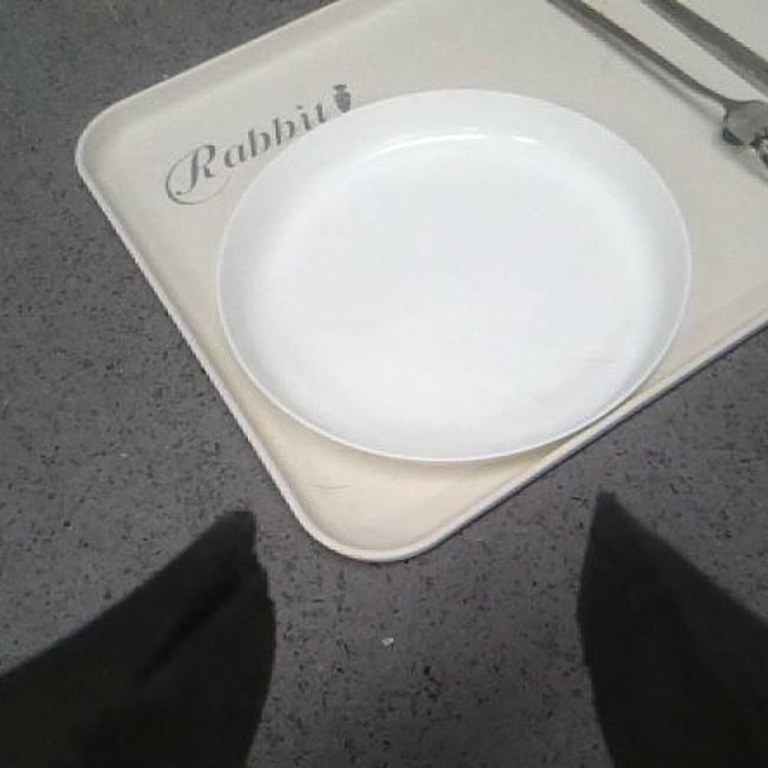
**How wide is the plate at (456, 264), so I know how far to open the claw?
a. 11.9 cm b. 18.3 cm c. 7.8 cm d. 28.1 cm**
b

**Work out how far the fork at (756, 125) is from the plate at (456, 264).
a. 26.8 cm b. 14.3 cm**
b

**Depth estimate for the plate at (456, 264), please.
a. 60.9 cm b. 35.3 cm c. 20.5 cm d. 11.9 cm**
b

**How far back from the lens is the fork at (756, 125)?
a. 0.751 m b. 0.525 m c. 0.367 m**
c

